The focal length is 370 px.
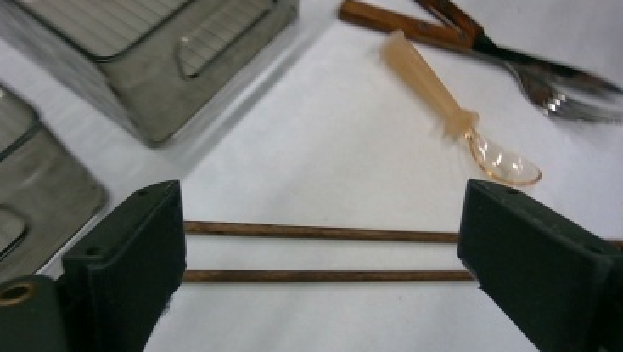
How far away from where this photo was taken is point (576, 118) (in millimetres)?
253

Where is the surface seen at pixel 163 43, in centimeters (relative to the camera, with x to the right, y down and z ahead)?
(-6.9, -6.1, 16.7)

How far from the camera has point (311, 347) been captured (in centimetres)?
18.0

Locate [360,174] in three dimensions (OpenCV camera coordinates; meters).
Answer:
(0.029, -0.001, 0.223)

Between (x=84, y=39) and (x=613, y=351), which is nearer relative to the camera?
(x=613, y=351)

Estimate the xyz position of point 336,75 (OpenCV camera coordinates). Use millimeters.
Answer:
(17, -69, 253)

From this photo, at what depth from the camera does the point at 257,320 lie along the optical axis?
0.598ft

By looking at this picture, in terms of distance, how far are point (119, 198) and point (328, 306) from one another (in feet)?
0.425

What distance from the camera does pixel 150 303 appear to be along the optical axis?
0.252 ft

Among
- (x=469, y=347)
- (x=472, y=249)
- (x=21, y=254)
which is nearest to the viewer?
(x=472, y=249)

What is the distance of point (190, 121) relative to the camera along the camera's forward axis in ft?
0.747

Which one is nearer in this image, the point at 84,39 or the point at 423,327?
the point at 423,327

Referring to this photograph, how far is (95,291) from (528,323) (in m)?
0.084

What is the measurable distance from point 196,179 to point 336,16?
164mm

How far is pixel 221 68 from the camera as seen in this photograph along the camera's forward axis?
0.223m

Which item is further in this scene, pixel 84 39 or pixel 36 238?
pixel 84 39

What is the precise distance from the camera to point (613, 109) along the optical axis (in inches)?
10.27

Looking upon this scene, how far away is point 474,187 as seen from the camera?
9.2 centimetres

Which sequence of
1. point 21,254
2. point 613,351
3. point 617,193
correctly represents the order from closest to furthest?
1. point 613,351
2. point 21,254
3. point 617,193

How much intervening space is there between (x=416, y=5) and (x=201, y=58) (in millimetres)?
182

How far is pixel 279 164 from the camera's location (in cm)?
22.1

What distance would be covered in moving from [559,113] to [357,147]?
14.1 centimetres

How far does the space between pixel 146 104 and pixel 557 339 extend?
18.5cm
